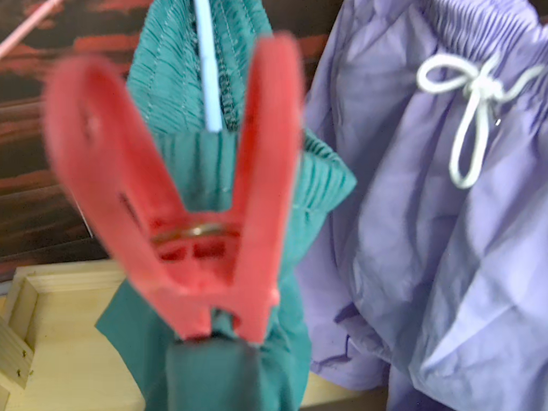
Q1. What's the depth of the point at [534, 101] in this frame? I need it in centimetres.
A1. 19.6 cm

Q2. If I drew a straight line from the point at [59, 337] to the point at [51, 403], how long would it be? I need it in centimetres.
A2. 7.5 cm

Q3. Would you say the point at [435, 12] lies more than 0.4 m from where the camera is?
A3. No

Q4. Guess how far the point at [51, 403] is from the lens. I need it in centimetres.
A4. 39.2 cm

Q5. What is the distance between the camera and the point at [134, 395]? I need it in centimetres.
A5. 41.0 cm

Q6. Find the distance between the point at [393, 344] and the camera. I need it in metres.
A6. 0.328 m

